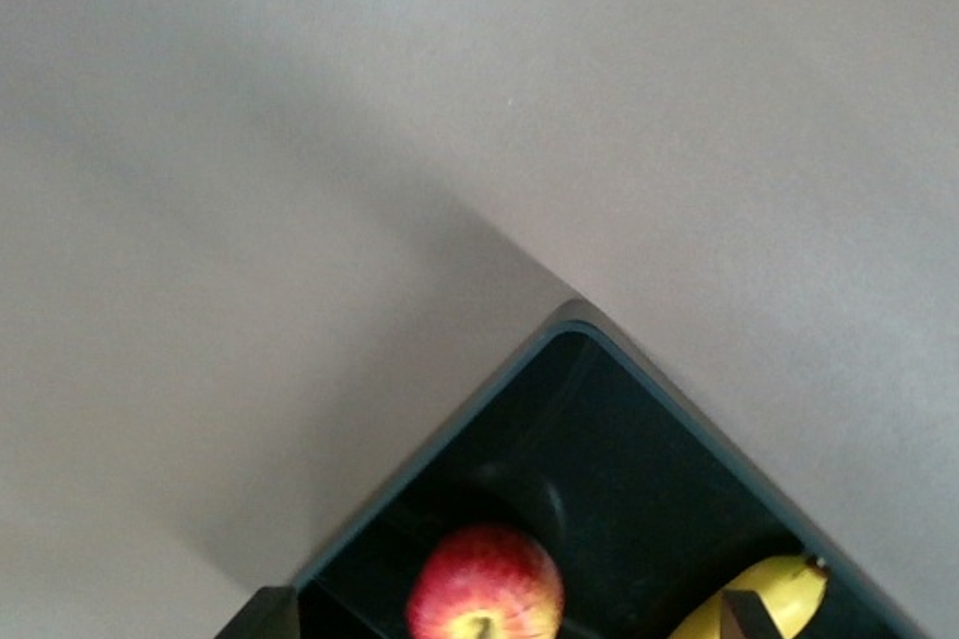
[request] The gripper tips — how far from the apple at pixel [484, 599]? Reply in plain English.
[reply] The gap between the jaw tips and the apple at pixel [484, 599] is about 0.171 m.
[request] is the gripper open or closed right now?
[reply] it's open
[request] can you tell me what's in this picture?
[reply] a dark tray with a red and yellow apple and a banana in it sits on a plain greyish surface, with the gripper's dark fingertips showing at the bottom edge.
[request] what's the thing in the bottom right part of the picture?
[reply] a yellow banana
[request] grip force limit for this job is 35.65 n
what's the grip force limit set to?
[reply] the grip force limit is 35.65 n.
